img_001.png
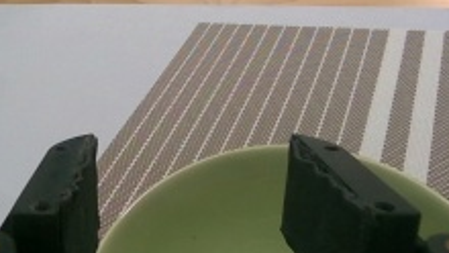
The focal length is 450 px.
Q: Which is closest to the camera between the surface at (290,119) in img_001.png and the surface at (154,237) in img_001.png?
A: The surface at (154,237) in img_001.png
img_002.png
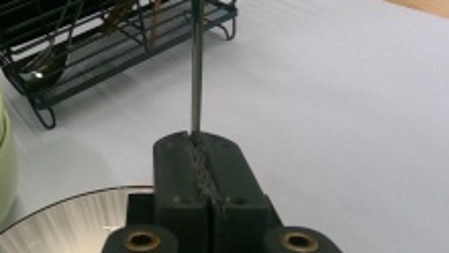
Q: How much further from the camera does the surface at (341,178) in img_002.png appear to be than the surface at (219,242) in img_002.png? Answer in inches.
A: 8.2 inches
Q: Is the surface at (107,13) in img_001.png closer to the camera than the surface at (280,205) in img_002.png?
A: No
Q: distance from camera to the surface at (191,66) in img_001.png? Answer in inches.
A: 13.7 inches
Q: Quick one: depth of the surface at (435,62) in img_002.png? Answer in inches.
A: 15.0 inches
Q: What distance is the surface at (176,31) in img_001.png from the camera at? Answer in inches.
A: 15.5 inches
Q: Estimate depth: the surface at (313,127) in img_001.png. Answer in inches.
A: 11.1 inches
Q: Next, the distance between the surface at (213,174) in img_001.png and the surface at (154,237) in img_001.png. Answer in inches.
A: 1.3 inches
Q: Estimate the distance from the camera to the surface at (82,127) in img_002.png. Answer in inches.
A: 13.3 inches
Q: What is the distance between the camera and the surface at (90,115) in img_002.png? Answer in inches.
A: 13.8 inches
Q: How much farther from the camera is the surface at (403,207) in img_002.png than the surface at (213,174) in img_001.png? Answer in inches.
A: 3.8 inches
